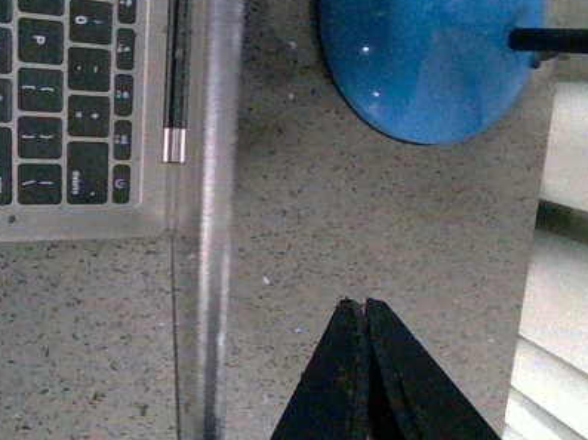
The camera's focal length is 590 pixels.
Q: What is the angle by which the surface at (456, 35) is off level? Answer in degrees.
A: About 8 degrees.
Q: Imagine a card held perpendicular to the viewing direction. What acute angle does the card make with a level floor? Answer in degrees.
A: About 29 degrees.
